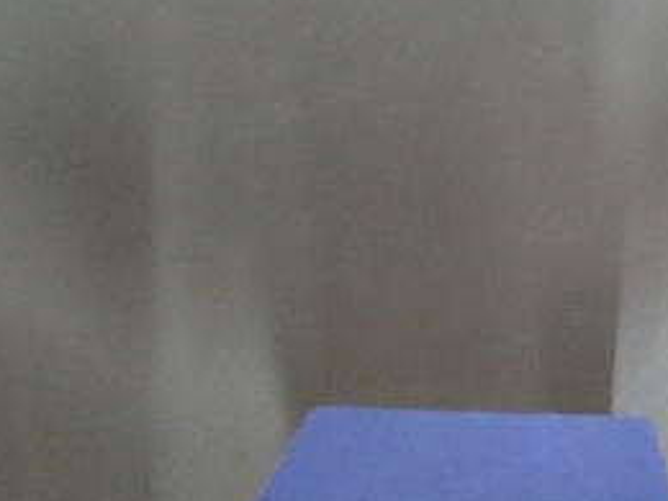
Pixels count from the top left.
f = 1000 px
Taking depth into account, pixel x=540, y=319 and pixel x=360, y=147 are 1.9 inches apart.
Pixel x=132, y=476 appears at a camera distance of 8.7 inches.
Between pixel x=24, y=317 and pixel x=309, y=168, the distance is 2.6 inches.
Looking through the camera, pixel x=515, y=438 is about 6.1 inches away.
